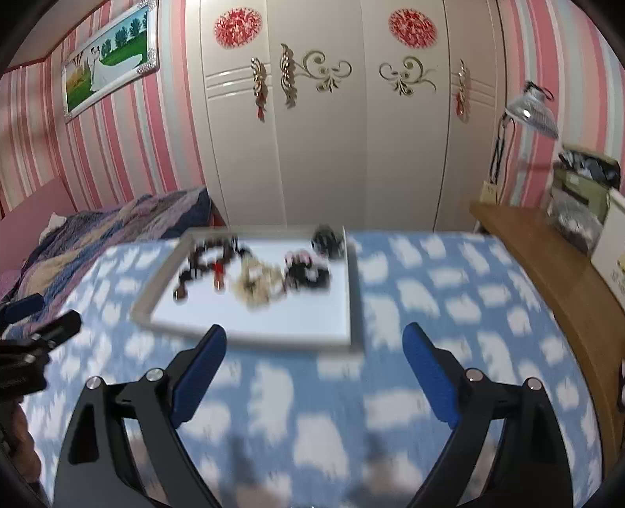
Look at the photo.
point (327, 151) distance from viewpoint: 101.6 cm.
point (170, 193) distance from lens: 143.5 cm.
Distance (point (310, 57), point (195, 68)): 51.6 cm.
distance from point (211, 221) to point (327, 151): 65.2 cm.
